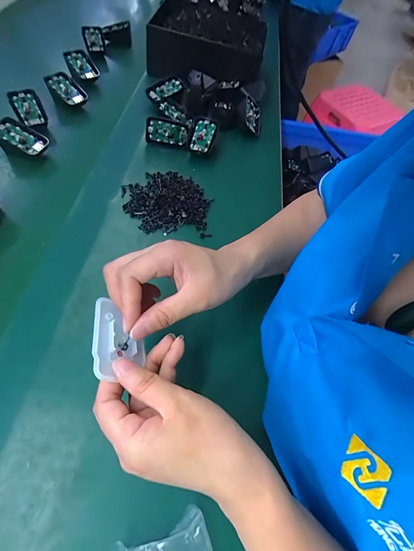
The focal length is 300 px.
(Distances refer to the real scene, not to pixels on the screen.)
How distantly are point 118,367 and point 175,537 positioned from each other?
0.142 m

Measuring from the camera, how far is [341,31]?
157.8 cm

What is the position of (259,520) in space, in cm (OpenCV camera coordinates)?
(3.0, 14.0, 17.0)

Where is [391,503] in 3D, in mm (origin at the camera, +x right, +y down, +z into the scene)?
(90, 111, 145)

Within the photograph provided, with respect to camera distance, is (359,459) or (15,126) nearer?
(359,459)

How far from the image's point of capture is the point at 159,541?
22.3cm

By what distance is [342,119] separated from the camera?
1195 mm

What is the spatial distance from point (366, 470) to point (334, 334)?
7.5 centimetres

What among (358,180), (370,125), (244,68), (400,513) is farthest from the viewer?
(370,125)

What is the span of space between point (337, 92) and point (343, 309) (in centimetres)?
134.1

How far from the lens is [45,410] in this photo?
0.269 meters

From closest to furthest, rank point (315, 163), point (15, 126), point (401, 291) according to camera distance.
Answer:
point (401, 291) < point (15, 126) < point (315, 163)

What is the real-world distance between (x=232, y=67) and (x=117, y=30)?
0.306 m

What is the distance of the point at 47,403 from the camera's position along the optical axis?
0.888ft

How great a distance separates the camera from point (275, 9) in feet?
2.985

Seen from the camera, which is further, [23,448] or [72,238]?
[72,238]

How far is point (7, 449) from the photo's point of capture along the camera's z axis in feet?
0.827

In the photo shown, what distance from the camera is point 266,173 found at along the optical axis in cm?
64.6

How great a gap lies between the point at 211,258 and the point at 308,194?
20.6 cm

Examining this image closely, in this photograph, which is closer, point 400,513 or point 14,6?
point 400,513

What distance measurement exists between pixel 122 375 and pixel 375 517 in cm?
16.2

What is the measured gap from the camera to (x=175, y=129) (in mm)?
482

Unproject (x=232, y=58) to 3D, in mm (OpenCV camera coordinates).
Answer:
(56, -466, 638)
